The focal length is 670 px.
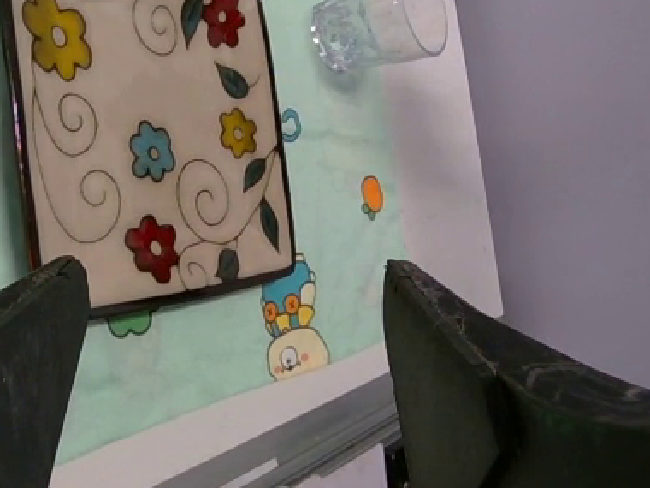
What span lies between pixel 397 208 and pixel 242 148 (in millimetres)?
237

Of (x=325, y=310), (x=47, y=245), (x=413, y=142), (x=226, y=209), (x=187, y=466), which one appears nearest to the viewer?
(x=47, y=245)

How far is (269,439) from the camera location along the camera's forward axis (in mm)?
470

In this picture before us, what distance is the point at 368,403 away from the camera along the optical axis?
580 mm

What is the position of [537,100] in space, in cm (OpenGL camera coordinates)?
(26.5, 18.1, -86.1)

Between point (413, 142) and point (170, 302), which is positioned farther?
point (413, 142)

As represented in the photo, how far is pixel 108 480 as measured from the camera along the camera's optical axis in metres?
0.355

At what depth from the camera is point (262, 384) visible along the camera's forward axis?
1.530 feet

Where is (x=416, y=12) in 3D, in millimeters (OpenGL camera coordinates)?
(73, 186, -540)

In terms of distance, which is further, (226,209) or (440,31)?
(440,31)

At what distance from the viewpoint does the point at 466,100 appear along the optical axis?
82.9 centimetres

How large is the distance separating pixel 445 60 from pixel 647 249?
319mm

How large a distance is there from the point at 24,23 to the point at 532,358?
0.311m

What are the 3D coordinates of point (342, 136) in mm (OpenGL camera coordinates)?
(15, 94, -584)

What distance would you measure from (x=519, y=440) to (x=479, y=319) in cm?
3.4

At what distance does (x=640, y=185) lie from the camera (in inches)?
31.99

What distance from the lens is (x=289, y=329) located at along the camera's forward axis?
496 mm

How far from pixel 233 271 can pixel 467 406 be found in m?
0.344

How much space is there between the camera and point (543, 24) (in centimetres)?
84.7

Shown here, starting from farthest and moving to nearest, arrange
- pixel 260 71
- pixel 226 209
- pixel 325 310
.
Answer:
1. pixel 325 310
2. pixel 260 71
3. pixel 226 209

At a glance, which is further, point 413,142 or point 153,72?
point 413,142

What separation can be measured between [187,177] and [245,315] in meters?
0.105

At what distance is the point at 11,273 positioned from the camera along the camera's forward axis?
0.316m
